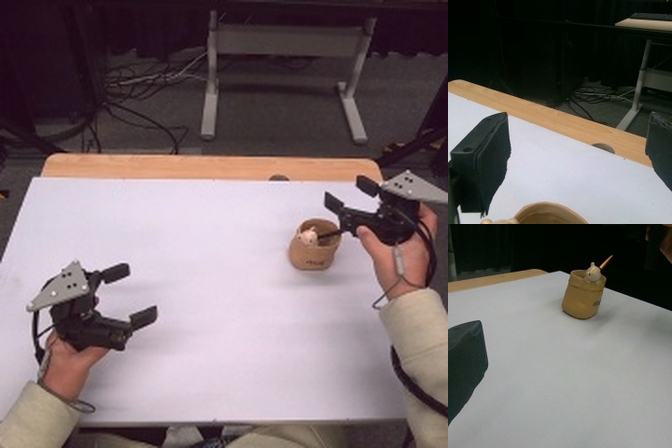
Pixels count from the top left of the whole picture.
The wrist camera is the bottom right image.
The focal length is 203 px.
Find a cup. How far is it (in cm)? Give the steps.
Position in the image: (583, 294)
Edge pixels: (565, 289), (600, 299)
Apparent size = √((600 − 565)² + (299 − 289)²) = 36 px
True size ≈ 7.1 cm
Distance = focal length × true size ÷ apparent size = 203 × 7.1 ÷ 36 = 40.0 cm
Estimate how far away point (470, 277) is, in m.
2.38
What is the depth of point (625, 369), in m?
0.30
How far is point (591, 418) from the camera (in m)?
0.21
